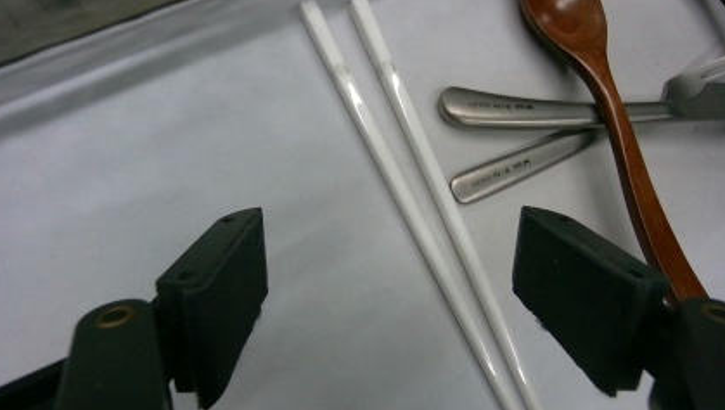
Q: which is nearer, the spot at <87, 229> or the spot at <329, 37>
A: the spot at <87, 229>
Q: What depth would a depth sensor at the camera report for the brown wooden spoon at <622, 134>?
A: 6.1 inches
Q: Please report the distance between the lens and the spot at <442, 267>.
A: 5.8 inches
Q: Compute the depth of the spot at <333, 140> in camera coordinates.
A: 5.8 inches
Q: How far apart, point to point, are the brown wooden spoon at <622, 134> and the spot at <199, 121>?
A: 6.6 inches
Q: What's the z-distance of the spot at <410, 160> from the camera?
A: 6.0 inches
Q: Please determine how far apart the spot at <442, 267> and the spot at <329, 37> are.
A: 4.1 inches
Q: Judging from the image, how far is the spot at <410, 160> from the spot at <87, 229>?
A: 4.6 inches
